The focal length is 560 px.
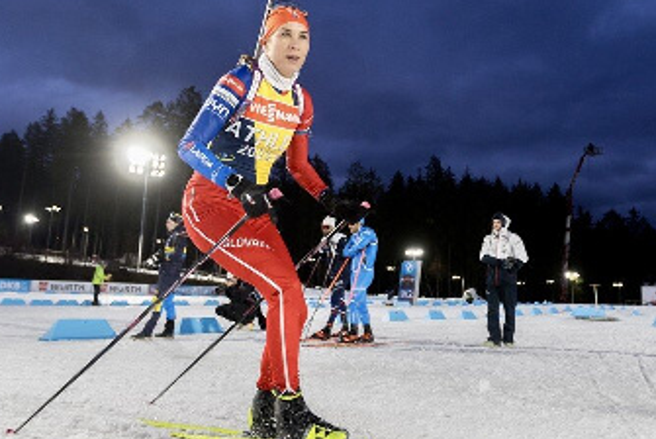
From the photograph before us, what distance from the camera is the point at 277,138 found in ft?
11.3

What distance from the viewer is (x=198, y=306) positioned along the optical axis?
811 inches

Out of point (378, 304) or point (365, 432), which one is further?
point (378, 304)

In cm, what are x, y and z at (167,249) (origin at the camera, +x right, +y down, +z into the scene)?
(-243, 45, 871)

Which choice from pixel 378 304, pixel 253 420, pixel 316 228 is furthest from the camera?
pixel 316 228

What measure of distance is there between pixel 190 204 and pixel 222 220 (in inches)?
10.0

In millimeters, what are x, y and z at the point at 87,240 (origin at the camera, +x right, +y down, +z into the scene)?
(-29275, 2416, 70157)

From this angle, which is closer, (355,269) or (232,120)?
(232,120)

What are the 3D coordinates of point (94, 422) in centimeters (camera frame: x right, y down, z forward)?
(-130, 113, 327)

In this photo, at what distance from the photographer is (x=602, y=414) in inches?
144

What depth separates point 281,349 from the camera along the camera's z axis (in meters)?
2.99

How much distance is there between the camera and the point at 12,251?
52.2 meters

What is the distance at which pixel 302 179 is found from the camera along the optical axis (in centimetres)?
375

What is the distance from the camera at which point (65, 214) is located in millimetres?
69331

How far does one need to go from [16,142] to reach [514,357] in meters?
83.3

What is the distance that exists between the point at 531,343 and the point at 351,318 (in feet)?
9.56

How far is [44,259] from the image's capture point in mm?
52302

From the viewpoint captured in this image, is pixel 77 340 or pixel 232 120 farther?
pixel 77 340

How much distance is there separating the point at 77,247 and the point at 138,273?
1289 inches

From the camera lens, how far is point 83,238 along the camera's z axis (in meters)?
75.6

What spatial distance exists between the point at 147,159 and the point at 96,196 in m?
39.2

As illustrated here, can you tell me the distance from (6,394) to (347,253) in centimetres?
582

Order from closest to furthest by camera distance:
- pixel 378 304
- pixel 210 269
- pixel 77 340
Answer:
pixel 77 340
pixel 378 304
pixel 210 269
